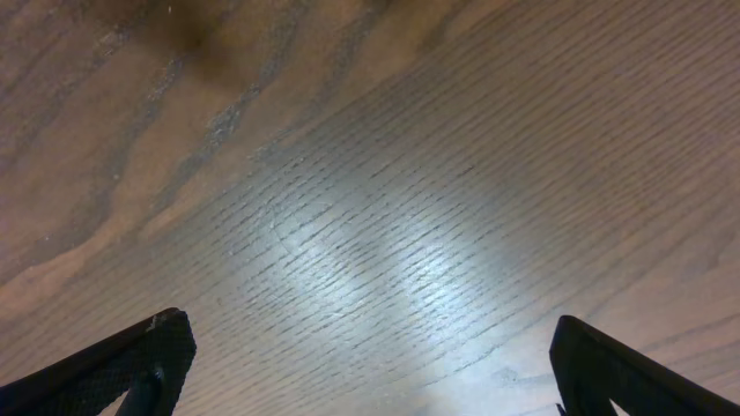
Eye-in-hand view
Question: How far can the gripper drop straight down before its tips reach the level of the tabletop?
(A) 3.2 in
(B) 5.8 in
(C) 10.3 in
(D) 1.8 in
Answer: A

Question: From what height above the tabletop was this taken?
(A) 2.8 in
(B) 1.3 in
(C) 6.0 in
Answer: C

